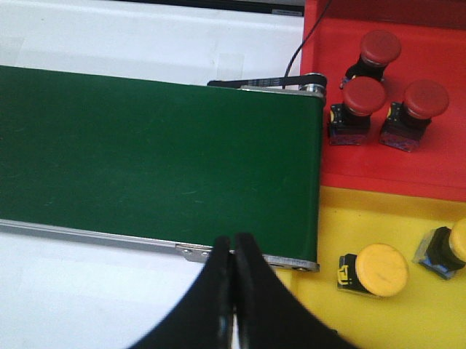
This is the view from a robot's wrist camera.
Would someone who claims the yellow tray @ (424, 316) lies right of the image centre be mistaken? no
When the gripper slides sideways to push the cap @ (381, 265), which side of the gripper leads, left or right, from the camera's view? right
